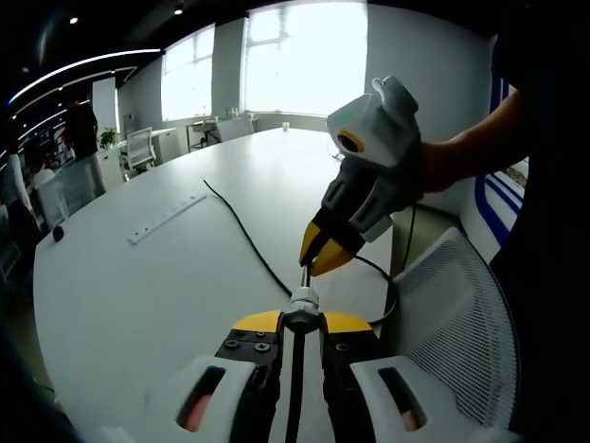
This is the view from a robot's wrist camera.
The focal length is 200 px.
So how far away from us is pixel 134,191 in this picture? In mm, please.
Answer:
652 mm
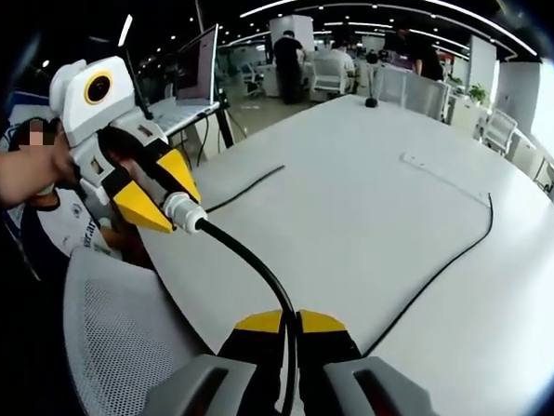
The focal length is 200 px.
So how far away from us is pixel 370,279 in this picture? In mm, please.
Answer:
241 mm
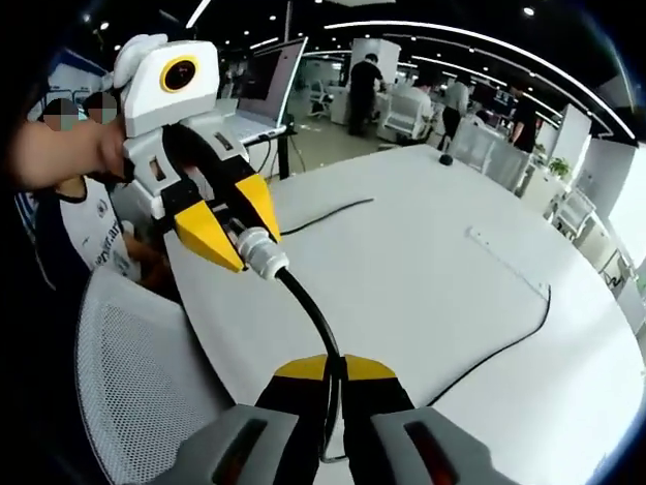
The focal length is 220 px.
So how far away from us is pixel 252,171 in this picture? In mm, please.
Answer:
138 mm
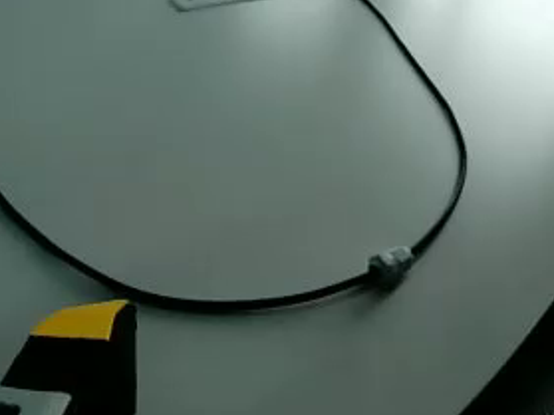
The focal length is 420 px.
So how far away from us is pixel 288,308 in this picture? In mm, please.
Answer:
274 mm
